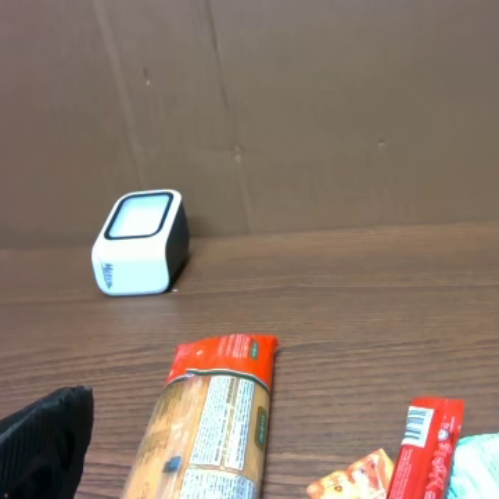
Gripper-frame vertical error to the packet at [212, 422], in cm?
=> down by 15.3
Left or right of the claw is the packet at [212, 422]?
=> left
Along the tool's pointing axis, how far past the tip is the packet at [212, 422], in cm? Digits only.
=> 14.6
